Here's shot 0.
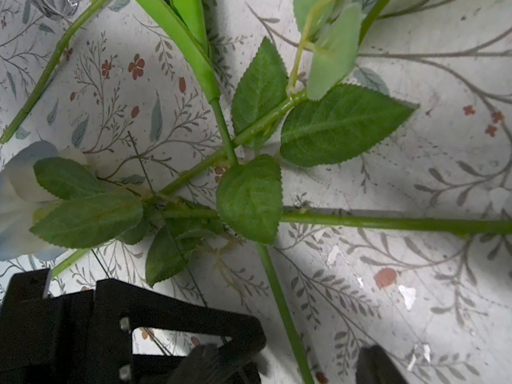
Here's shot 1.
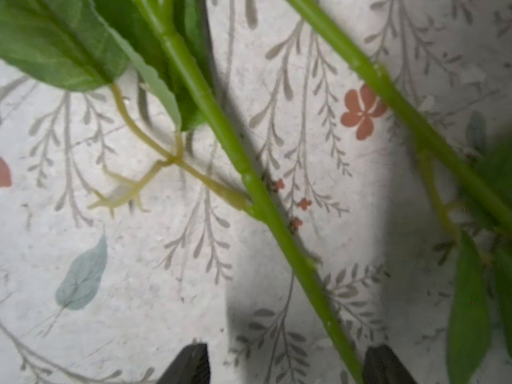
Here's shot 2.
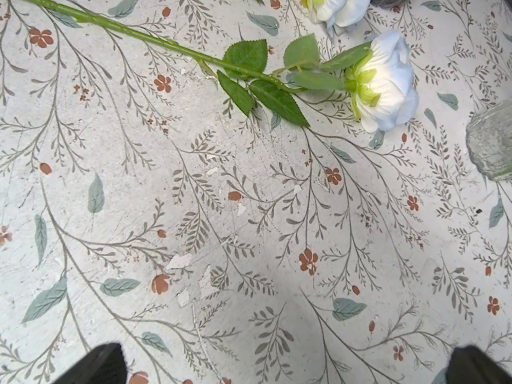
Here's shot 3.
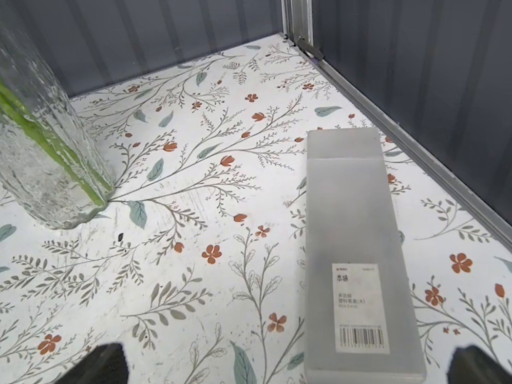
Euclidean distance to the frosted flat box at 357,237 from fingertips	17.1 centimeters
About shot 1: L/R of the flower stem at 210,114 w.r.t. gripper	left
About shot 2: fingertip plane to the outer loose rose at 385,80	23.8 centimeters
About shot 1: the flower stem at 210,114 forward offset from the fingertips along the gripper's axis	2.3 centimeters
